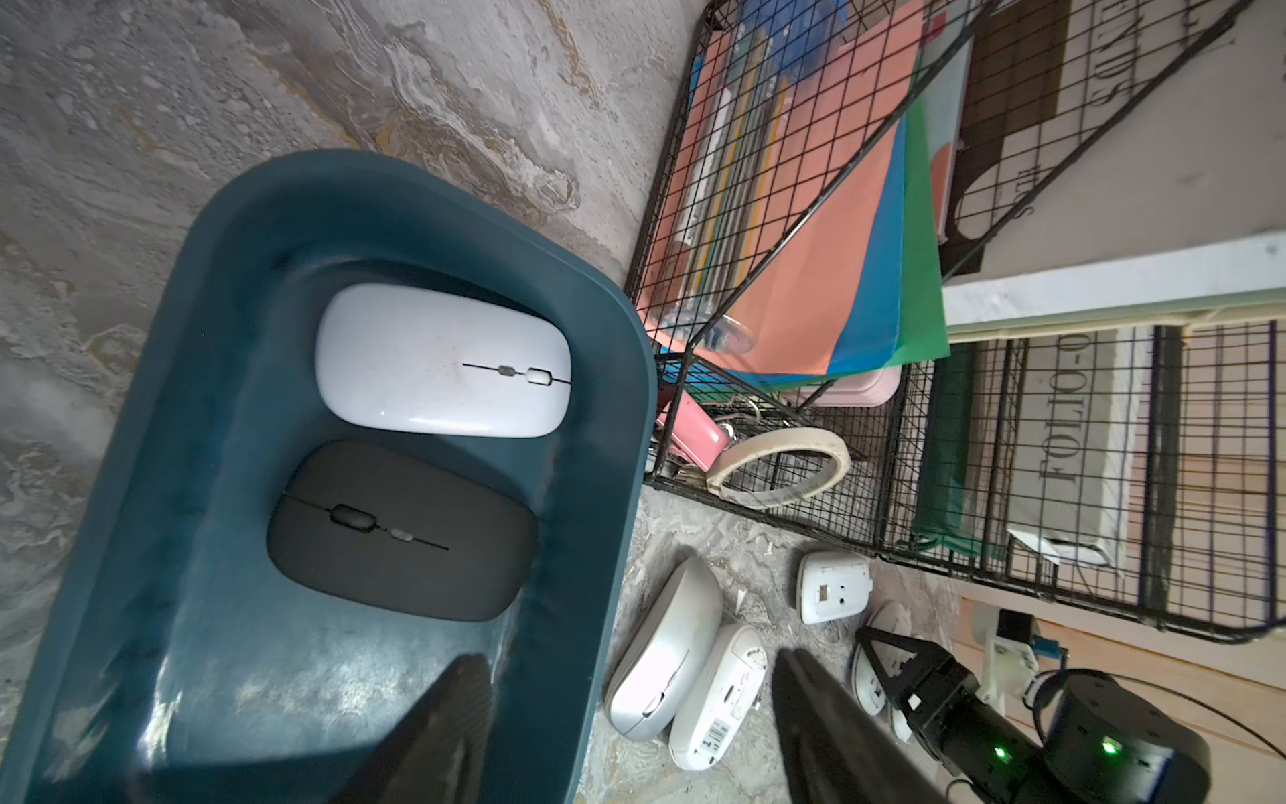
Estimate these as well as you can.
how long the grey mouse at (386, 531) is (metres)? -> approx. 0.105 metres
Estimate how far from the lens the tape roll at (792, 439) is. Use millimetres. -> approx. 258 millimetres
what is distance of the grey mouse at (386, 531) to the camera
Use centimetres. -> approx. 18.0 centimetres
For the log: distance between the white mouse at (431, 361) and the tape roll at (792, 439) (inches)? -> approx. 7.6 inches
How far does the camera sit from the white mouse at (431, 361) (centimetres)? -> approx. 18.7 centimetres
